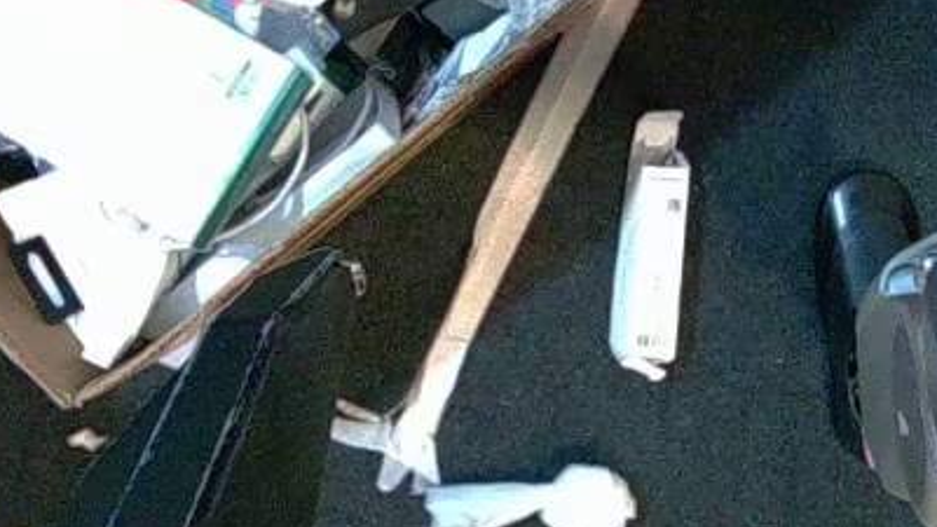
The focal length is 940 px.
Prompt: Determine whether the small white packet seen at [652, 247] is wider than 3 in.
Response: no

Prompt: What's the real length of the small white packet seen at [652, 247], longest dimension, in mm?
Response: Around 173 mm long.

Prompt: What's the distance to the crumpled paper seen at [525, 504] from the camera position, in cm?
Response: I'd say 63.0 cm.

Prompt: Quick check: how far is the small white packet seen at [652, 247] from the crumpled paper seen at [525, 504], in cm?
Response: Approximately 19.7 cm.

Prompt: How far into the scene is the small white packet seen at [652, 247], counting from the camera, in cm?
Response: Close to 60.6 cm.

